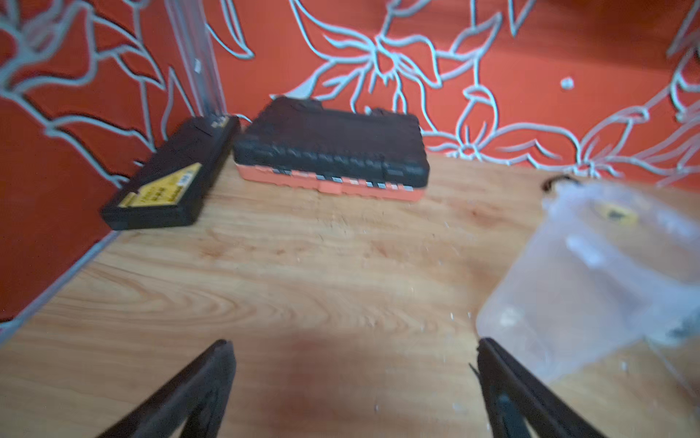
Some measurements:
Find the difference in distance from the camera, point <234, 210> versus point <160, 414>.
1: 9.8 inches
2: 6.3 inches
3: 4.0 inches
1

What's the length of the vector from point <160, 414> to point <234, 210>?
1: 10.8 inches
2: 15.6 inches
1

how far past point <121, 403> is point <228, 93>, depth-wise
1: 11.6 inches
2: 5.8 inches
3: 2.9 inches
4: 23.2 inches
1

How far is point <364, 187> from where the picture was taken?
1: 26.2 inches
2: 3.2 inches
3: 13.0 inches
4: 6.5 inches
3

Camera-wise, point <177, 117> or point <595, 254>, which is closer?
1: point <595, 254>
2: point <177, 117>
1

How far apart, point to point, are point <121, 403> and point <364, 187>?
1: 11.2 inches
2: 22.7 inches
1

